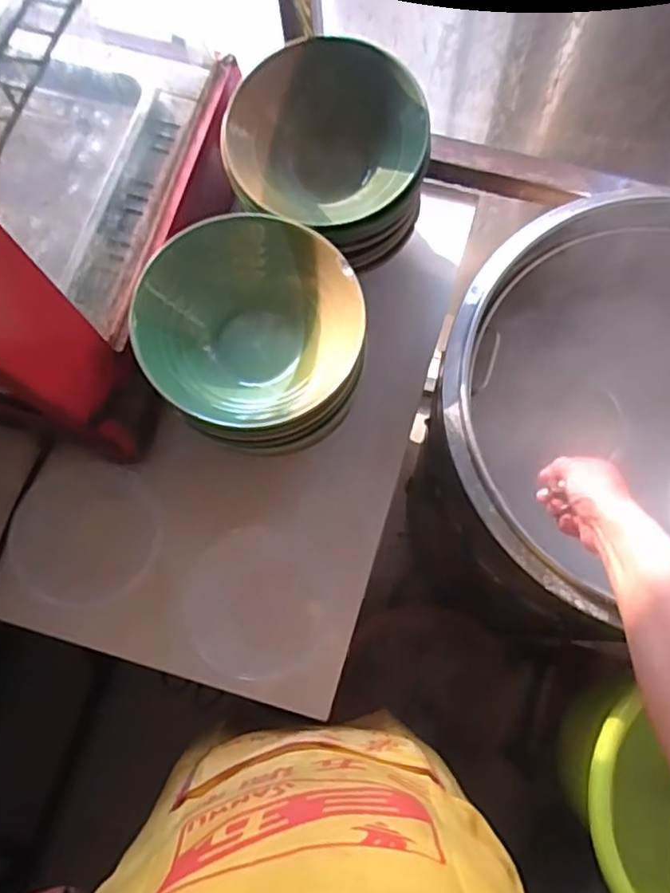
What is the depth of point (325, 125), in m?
0.59
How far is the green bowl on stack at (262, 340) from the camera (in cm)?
59.2
